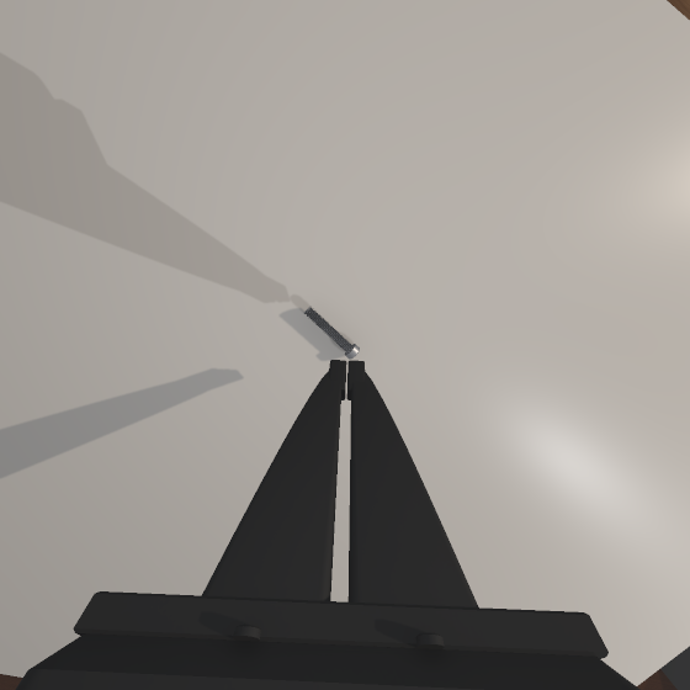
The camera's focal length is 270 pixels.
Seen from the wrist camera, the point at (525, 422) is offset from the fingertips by 13 cm to the right.
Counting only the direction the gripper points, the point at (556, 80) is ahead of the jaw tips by 7 cm.
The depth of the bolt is 16 cm.
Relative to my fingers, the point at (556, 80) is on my right.
